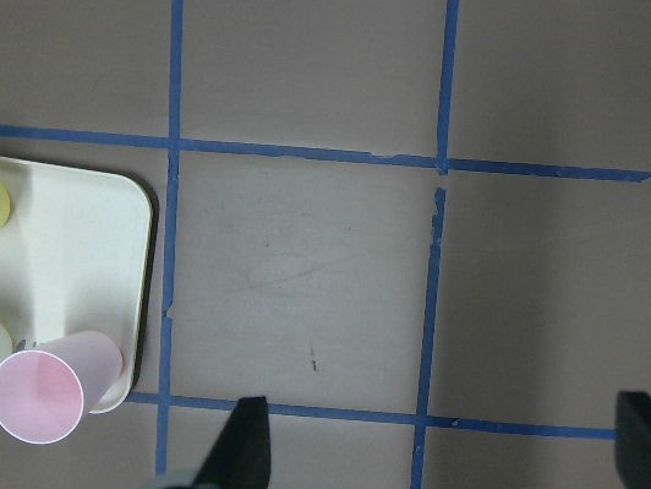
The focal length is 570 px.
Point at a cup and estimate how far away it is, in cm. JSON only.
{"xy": [53, 382], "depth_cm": 48.0}
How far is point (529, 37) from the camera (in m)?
0.495
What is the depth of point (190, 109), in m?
0.507
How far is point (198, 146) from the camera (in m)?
0.510
